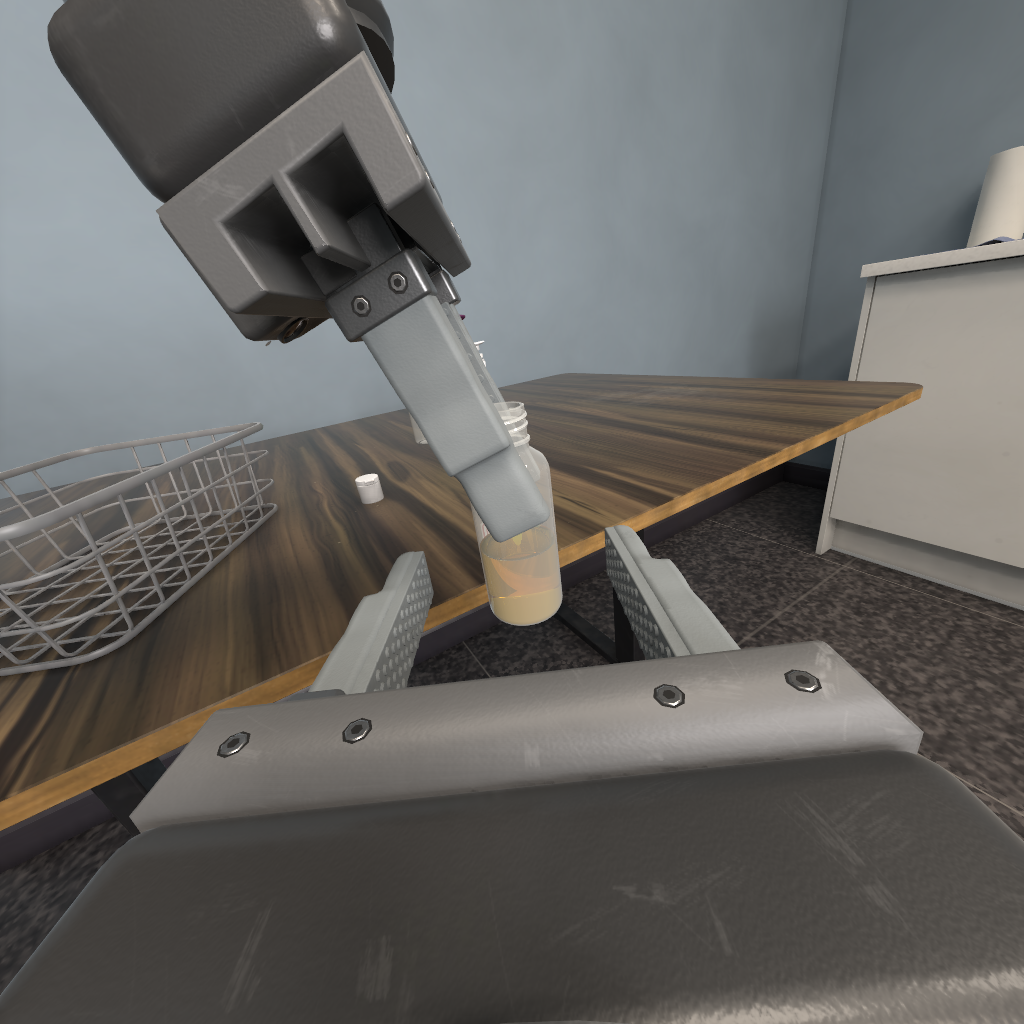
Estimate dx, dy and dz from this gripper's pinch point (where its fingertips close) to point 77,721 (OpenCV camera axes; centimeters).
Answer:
(-21.3, 8.2, 3.8)

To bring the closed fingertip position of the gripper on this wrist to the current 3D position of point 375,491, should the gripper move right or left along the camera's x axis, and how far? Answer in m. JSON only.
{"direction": "left", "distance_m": 0.140}

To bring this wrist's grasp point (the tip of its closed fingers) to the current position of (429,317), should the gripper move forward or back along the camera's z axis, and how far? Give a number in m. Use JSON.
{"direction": "back", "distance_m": 0.057}

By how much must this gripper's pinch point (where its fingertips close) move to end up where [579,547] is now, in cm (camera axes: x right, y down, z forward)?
(4.6, 0.6, 13.3)

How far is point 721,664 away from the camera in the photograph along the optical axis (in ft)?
0.229

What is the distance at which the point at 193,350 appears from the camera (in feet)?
2.611

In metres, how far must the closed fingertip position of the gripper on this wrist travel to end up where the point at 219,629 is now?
0.211

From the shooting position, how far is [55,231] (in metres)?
0.667

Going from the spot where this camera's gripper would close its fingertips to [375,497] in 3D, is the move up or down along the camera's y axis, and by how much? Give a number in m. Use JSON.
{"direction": "up", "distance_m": 0.034}

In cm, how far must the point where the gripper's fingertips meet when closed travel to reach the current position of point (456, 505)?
23.0

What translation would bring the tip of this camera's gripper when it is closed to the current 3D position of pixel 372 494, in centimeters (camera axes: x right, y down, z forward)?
(-14.3, -3.7, 25.5)

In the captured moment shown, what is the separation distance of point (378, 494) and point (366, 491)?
1.2 centimetres

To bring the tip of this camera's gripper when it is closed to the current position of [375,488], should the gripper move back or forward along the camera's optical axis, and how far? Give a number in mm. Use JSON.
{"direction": "forward", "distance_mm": 256}

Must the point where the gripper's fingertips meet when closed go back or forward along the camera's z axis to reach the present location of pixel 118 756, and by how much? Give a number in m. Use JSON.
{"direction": "forward", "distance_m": 0.021}

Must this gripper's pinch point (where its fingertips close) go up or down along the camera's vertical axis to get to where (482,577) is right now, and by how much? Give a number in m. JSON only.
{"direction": "down", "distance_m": 0.023}

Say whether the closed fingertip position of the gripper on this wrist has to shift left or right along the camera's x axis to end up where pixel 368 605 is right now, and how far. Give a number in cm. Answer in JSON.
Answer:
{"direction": "left", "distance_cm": 4.6}

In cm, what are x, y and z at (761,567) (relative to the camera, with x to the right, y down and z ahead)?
(88.1, 19.6, 146.1)

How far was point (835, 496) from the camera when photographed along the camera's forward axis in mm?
1377

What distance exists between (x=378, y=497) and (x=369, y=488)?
0.044 ft
